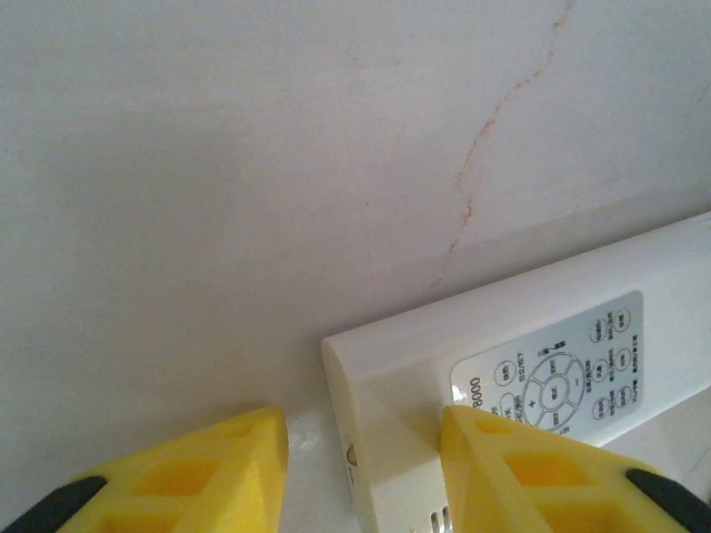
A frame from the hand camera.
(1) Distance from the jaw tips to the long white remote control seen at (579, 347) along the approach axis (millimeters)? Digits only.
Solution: 17
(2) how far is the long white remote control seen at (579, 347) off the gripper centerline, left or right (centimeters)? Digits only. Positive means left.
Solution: -5.2
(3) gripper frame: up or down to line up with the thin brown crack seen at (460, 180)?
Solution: up
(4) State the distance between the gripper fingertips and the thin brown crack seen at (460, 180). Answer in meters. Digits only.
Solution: 0.060
